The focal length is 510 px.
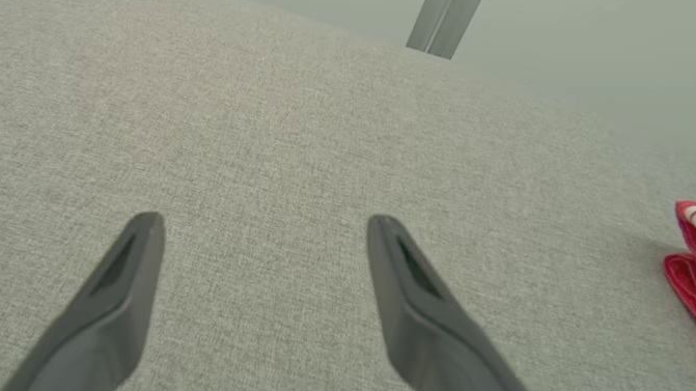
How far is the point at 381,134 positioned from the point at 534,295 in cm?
12.4

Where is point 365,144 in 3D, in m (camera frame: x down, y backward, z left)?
(-0.030, -0.303, -0.010)

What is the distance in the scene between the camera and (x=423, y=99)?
0.378 meters

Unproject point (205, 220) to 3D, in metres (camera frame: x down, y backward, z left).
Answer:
(0.011, -0.220, 0.063)

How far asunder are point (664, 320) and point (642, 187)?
5.03 inches

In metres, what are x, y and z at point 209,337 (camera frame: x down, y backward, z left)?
(0.053, -0.182, 0.051)

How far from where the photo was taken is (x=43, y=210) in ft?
0.638

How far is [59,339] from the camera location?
67 mm

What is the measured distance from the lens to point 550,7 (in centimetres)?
78.6

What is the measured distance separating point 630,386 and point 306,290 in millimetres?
142

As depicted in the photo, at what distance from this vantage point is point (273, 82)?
0.328m

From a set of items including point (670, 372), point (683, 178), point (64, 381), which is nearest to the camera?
point (64, 381)

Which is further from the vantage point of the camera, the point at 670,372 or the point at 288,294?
the point at 670,372

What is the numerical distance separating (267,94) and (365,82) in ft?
0.282

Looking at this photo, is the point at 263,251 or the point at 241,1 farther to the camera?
the point at 241,1

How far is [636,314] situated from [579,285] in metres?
0.028

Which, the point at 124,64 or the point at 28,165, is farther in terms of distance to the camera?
the point at 124,64

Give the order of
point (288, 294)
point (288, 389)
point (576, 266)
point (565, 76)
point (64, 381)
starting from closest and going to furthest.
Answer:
point (64, 381) < point (288, 389) < point (288, 294) < point (576, 266) < point (565, 76)

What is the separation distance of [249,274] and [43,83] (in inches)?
6.58

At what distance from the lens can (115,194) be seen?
8.38 inches

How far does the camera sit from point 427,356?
8.1cm

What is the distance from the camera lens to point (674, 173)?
1.344ft

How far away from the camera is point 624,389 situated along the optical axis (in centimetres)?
23.1
